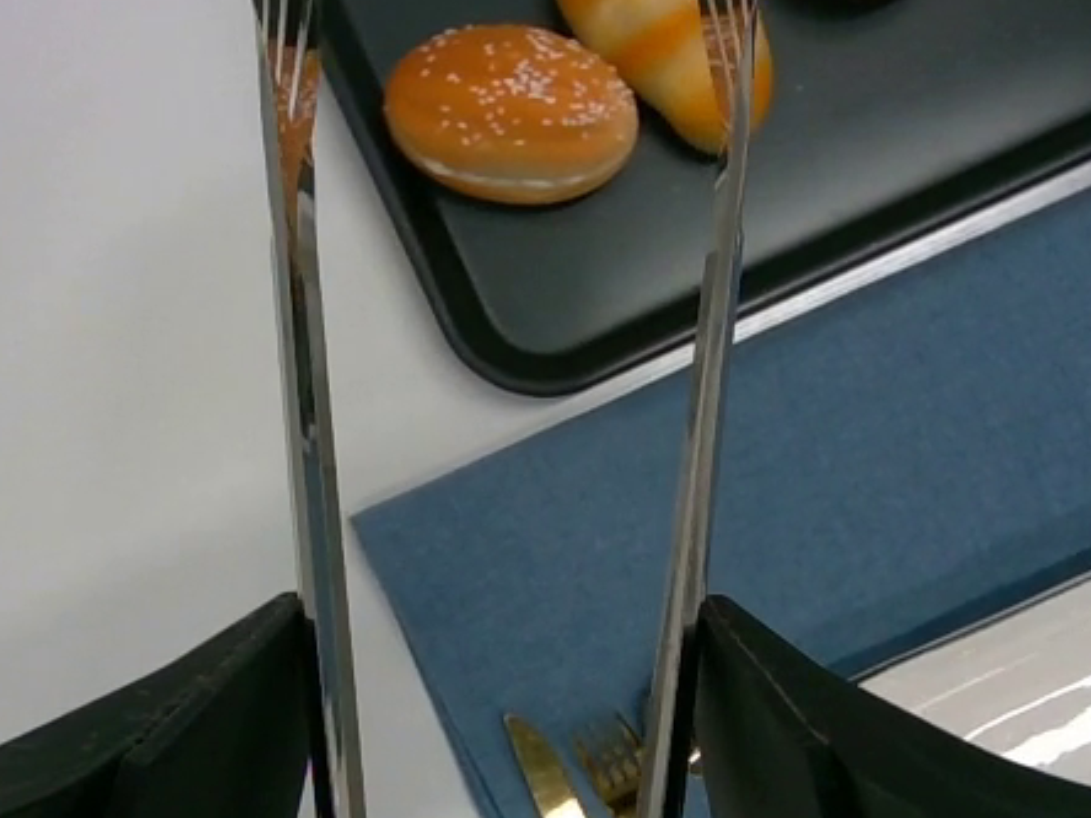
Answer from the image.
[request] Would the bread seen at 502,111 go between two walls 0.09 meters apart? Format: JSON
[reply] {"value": true}
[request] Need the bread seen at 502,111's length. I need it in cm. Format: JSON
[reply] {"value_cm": 8.2}
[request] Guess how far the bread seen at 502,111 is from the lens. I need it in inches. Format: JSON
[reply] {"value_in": 11.8}
